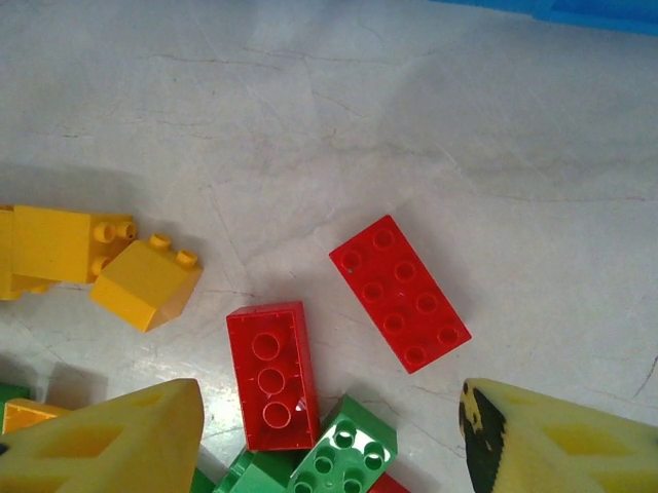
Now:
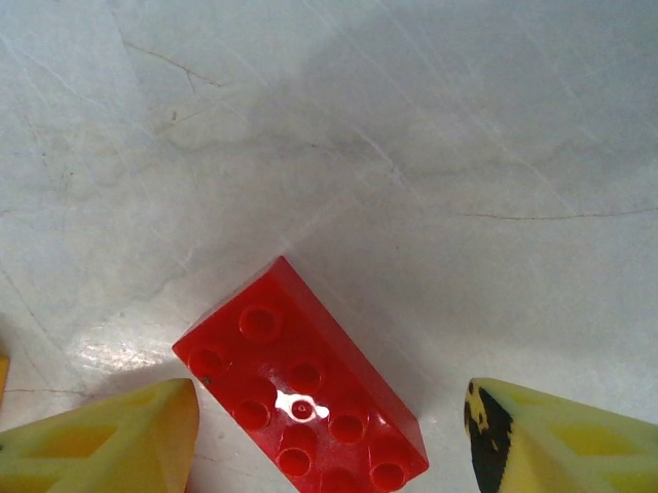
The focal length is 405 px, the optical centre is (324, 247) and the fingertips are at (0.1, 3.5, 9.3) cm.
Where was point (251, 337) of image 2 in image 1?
[378, 246]
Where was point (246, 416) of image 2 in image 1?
[369, 293]
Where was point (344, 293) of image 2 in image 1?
[424, 239]
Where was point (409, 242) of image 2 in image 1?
[464, 211]
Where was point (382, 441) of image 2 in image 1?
[445, 315]
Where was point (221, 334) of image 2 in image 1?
[361, 245]
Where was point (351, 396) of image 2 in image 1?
[429, 287]
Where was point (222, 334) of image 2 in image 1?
[362, 245]
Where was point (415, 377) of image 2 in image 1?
[464, 296]
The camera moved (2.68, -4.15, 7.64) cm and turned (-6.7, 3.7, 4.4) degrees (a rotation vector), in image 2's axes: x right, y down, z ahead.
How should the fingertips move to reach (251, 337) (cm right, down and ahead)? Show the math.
In image 1: (378, 246)
Lens distortion: small
Without the rotation = (378, 246) rotated by (6.7, -3.7, -4.4) degrees = (350, 195)
Disparity in y = 195 - 337 = -142 px
Pixels from centre = 195 - 247 = -52 px
Depth = (focal length * move down - pixels from centre * move ahead) / disparity = (405 * (-4.15) - (-52) * 7.64) / (-142) = (-1680.75 - (-397.28)) / (-142) = -1283.47 / (-142) = 9.0 cm
Right of the camera = (x - centre x) * depth / focal length = (251 - 324) * 9.0 / 405 = -1.6 cm
Down from the camera = (y - centre y) * depth / focal length = (337 - 247) * 9.0 / 405 = 2.0 cm
Offset = (right, down, depth) - fingertips = (-1.6, 2.0, 9.0) - (0.1, 3.5, 9.3) = (-1.7, -1.5, -0.3) cm
Is that point where the fingertips would close? maybe
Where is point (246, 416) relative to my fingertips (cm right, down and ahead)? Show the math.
In image 1: (369, 293)
Lens distortion: small
Without the rotation = (369, 293) rotated by (6.7, -3.7, -4.4) degrees = (344, 243)
Disparity in y = 243 - 416 = -173 px
Pixels from centre = 243 - 247 = -4 px
Depth = (focal length * move down - pixels from centre * move ahead) / disparity = (405 * (-4.15) - (-4) * 7.64) / (-173) = (-1680.75 - (-30.56)) / (-173) = -1650.19 / (-173) = 9.5 cm
Right of the camera = (x - centre x) * depth / focal length = (246 - 324) * 9.5 / 405 = -1.8 cm
Down from the camera = (y - centre y) * depth / focal length = (416 - 247) * 9.5 / 405 = 4.0 cm
Offset = (right, down, depth) - fingertips = (-1.8, 4.0, 9.5) - (0.1, 3.5, 9.3) = (-1.9, 0.5, 0.2) cm
Is that point where the fingertips would close? maybe
